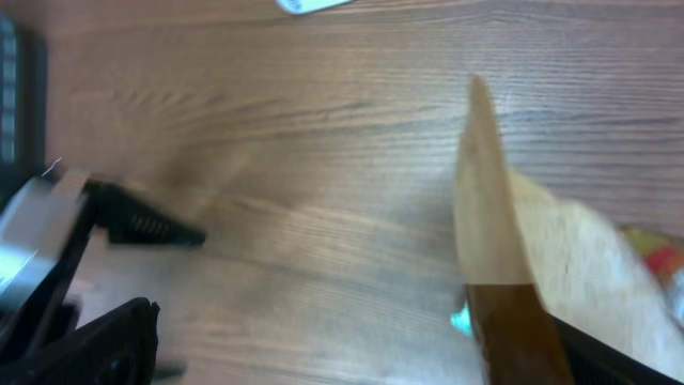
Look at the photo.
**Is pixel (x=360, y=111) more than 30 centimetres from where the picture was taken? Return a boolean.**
True

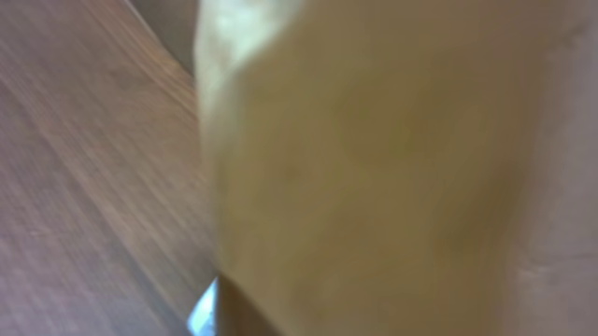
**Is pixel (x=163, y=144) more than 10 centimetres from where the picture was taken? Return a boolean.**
True

